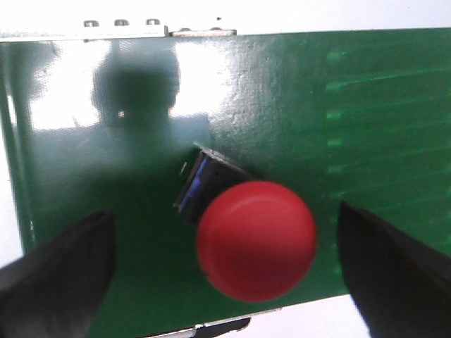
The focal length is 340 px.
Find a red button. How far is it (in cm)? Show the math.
Position in the image: (257, 234)
Endpoints: (256, 181), (256, 301)
Apparent span = 301 - 181 = 120 px
Real span ≈ 4.3 cm
Distance = focal length * real span / apparent span = 340 * 4.3 / 120 = 12.2 cm
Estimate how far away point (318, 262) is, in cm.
19.7
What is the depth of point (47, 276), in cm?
7.5
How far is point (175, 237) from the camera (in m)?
0.178
